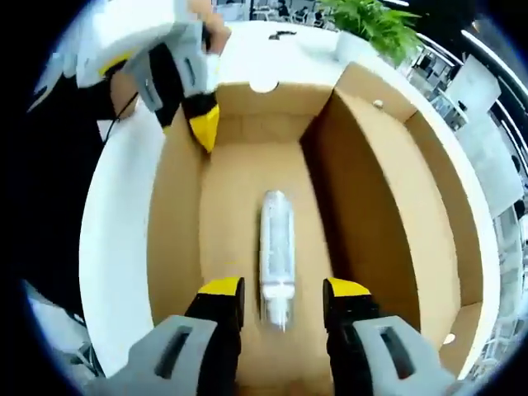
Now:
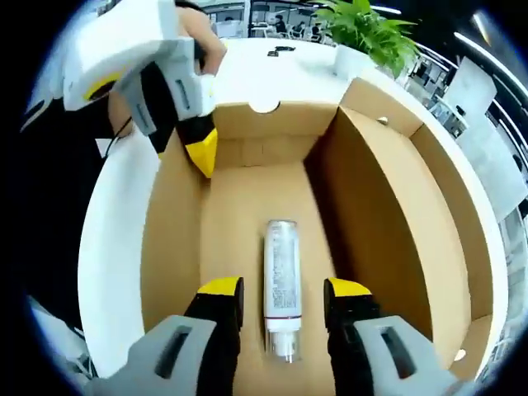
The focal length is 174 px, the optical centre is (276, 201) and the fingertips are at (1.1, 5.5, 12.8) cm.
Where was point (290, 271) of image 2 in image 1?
[285, 239]
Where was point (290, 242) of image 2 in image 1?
[285, 213]
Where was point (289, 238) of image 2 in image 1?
[285, 209]
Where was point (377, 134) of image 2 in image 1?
[371, 118]
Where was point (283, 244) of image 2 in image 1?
[278, 214]
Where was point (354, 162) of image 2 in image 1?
[347, 142]
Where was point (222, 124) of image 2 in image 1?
[224, 102]
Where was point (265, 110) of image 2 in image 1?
[264, 90]
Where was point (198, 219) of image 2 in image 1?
[199, 191]
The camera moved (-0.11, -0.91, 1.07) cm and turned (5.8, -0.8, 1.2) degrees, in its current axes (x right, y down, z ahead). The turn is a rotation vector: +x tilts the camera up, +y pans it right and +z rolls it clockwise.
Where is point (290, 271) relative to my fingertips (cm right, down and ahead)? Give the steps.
In image 1: (285, 239)
Lens distortion: too large to triangulate
Estimated depth ≈ 12.6 cm
Right of the camera ≈ 1.1 cm
Down from the camera ≈ 5.3 cm
Offset = (right, down, depth) − fingertips = (1.1, 5.3, 12.6) − (1.1, 5.5, 12.8) = (0.0, -0.2, -0.2) cm
Between the fingers? yes
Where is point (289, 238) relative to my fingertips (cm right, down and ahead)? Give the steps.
In image 1: (285, 209)
Lens distortion: too large to triangulate
Estimated depth ≈ 14.0 cm
Right of the camera = (x − centre x) × depth ÷ focal length = (289 − 276) × 14.0 ÷ 174 = 1.0 cm
Down from the camera = (y − centre y) × depth ÷ focal length = (238 − 201) × 14.0 ÷ 174 = 3.0 cm
Offset = (right, down, depth) − fingertips = (1.0, 3.0, 14.0) − (1.1, 5.5, 12.8) = (-0.1, -2.5, 1.2) cm
Between the fingers? no
